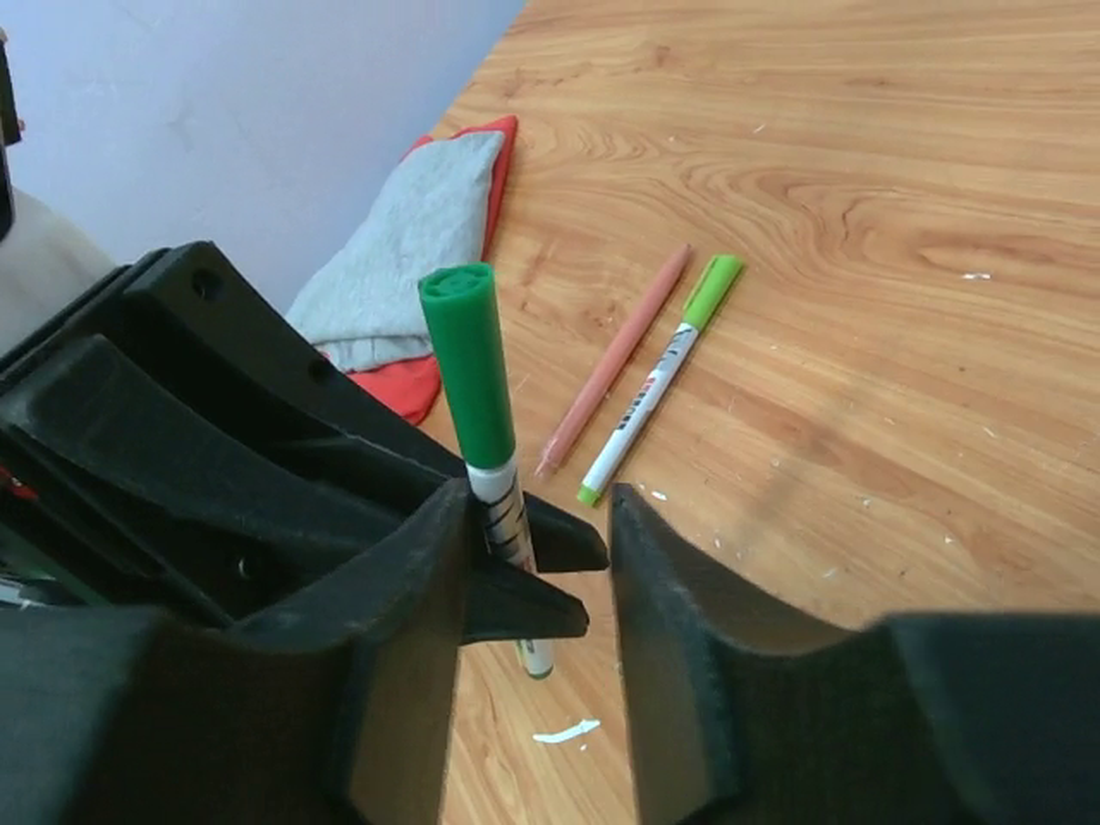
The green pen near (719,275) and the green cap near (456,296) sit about 25.2 cm from each other.
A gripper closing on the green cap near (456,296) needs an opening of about 1.0 cm.
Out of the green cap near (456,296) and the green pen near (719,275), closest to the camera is the green cap.
